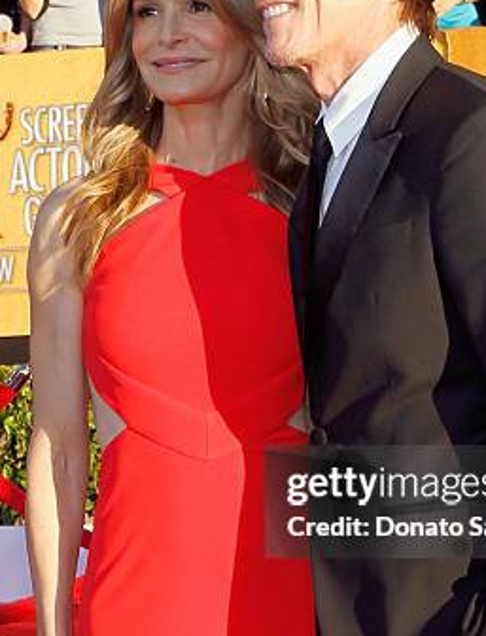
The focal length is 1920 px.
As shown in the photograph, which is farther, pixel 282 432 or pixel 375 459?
pixel 282 432

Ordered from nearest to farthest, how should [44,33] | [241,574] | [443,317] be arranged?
[443,317] → [241,574] → [44,33]

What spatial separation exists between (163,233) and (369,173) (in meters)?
0.69

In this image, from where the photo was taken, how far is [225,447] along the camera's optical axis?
2.74 meters

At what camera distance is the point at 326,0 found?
2324 millimetres

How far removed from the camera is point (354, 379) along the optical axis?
88.4 inches

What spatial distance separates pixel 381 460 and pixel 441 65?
0.49m

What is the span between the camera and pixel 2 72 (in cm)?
894

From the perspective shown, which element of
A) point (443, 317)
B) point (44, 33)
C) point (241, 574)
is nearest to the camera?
point (443, 317)

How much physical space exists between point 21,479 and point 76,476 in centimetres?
594

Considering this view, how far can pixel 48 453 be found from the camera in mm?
2893

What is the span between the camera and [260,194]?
2953mm

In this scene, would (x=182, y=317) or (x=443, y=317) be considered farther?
(x=182, y=317)

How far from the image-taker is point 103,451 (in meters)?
2.91

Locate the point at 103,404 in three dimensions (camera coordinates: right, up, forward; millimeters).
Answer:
(-209, -129, 2883)

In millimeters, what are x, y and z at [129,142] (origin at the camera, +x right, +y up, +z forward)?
(-179, 276, 3040)

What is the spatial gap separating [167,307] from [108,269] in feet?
0.37

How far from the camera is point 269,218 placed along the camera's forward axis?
2913 mm

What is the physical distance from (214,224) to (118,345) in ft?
0.80

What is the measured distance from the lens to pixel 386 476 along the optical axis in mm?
2237

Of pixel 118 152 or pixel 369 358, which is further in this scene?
pixel 118 152

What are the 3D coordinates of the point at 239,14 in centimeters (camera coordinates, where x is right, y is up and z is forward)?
(-1, 47, 294)

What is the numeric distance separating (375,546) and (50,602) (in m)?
0.76
